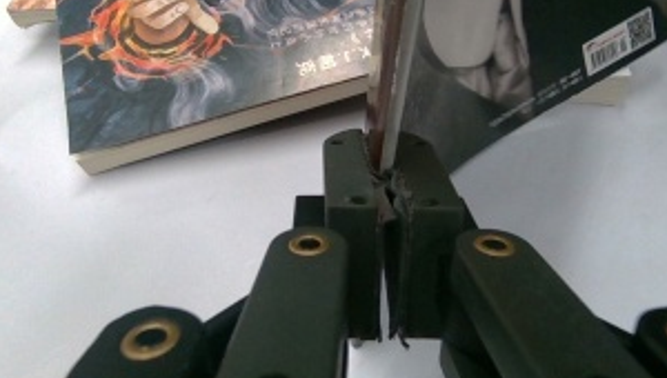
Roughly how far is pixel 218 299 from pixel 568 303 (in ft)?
0.41

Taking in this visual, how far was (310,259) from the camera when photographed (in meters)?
0.07

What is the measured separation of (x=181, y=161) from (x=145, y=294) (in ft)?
0.20

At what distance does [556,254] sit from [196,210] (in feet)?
0.45

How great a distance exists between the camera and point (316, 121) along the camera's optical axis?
0.21m

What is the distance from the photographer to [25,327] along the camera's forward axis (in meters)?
0.16

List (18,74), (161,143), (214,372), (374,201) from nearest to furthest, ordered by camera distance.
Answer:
(214,372)
(374,201)
(161,143)
(18,74)

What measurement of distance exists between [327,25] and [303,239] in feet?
0.51

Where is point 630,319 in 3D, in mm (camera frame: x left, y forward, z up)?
(-99, 159, -43)

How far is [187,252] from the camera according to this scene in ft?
0.57

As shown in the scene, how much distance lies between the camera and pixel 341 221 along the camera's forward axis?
3.27 inches

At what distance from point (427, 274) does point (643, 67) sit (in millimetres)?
220

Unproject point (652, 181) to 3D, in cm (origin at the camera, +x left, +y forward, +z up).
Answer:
(-13.1, 19.4, 0.3)

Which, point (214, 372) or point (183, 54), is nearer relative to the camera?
point (214, 372)

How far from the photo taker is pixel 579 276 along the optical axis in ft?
0.55

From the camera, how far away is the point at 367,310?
8.7 cm

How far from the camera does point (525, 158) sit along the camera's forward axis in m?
0.20

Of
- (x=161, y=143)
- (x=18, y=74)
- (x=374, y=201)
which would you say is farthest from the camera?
(x=18, y=74)

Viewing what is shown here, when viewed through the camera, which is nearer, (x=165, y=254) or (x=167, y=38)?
(x=165, y=254)

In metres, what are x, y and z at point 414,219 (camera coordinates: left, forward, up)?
(-0.014, 0.083, -0.005)

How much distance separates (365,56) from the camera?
0.20 metres

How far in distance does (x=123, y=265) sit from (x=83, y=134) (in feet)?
0.19

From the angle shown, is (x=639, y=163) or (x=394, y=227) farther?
(x=639, y=163)
